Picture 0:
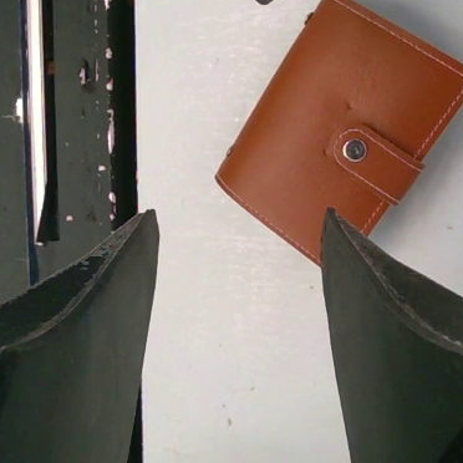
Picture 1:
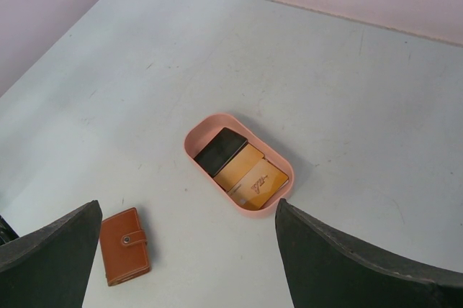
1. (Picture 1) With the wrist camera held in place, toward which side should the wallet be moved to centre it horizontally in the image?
right
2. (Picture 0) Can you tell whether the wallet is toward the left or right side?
right
